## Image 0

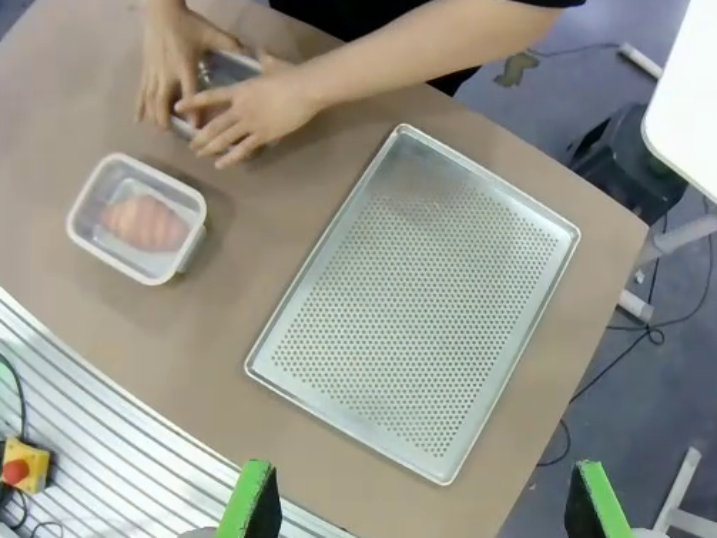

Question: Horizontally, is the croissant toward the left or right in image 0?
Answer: left

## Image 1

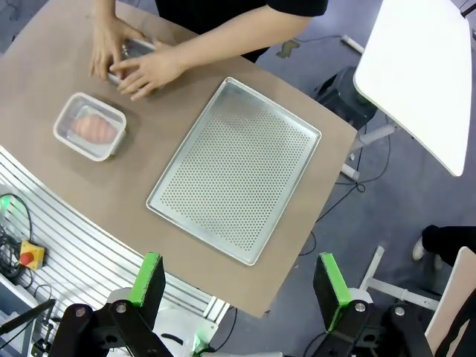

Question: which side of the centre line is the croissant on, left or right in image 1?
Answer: left

